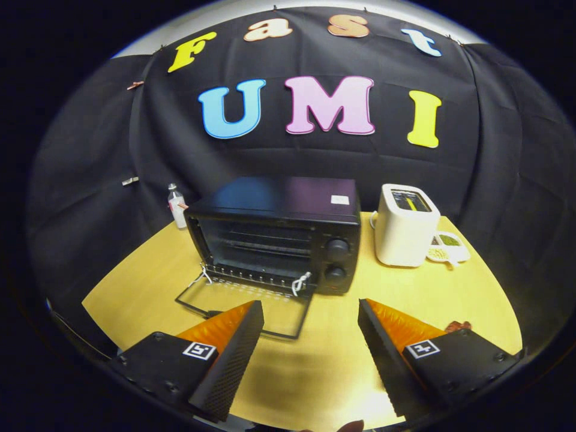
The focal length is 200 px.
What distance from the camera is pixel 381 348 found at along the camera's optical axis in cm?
7.2

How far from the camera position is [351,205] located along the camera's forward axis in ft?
1.06

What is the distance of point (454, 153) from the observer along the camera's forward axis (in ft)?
1.96

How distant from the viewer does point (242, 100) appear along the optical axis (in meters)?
0.70

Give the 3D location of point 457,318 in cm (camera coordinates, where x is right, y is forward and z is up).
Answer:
(32.2, 21.8, -22.8)

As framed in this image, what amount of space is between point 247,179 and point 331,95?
0.52 meters

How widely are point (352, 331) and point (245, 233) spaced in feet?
1.21

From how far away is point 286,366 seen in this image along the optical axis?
0.23m

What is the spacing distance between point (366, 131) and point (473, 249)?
62.4 centimetres

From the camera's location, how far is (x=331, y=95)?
62.5 cm

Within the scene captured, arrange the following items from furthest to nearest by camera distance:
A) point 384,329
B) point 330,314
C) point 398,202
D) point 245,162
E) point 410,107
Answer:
point 245,162
point 410,107
point 398,202
point 330,314
point 384,329

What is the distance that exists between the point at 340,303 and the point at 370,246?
0.728ft

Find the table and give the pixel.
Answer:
[431, 300]

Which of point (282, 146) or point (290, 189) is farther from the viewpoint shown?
point (282, 146)

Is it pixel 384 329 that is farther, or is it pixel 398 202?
pixel 398 202

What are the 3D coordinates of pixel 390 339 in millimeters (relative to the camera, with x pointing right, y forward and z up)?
(52, 73, -75)

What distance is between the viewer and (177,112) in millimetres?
762

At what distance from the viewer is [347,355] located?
0.23 metres
